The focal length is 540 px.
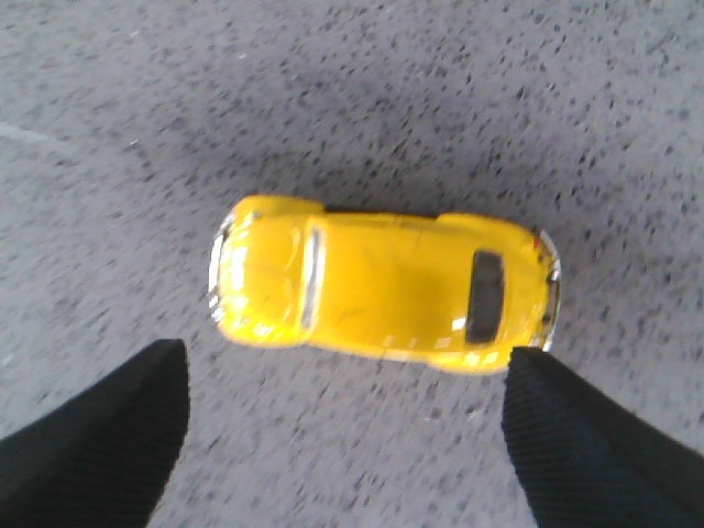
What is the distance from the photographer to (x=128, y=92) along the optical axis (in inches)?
8.11

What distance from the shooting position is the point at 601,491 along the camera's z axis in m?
0.08

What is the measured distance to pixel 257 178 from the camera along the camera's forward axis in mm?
197

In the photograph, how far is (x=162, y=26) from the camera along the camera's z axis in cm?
20.4

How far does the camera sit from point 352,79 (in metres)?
0.19

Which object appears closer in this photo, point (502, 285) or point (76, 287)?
point (502, 285)

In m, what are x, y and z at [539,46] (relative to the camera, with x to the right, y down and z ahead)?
(0.064, -0.068, 0.181)

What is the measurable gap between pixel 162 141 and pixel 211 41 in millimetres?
41

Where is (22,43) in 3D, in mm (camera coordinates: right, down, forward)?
(-128, -82, 214)

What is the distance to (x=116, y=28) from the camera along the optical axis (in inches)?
8.18

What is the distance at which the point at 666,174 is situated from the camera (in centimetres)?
17.4

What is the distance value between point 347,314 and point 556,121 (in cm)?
9.6

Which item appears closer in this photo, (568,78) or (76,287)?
(568,78)

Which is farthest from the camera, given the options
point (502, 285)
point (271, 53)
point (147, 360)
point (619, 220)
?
point (271, 53)

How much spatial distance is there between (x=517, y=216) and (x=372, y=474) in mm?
101

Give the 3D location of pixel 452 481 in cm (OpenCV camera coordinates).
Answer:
(3.5, 7.7, 18.3)

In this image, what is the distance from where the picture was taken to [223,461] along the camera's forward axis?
196 mm

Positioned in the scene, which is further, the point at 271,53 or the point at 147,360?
the point at 271,53

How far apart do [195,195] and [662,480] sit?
171 millimetres

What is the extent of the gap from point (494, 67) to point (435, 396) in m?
0.11

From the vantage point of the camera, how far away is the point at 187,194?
20.1cm

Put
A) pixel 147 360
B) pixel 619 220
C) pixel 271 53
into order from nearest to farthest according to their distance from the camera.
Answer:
pixel 147 360, pixel 619 220, pixel 271 53

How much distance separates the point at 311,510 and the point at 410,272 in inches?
3.90
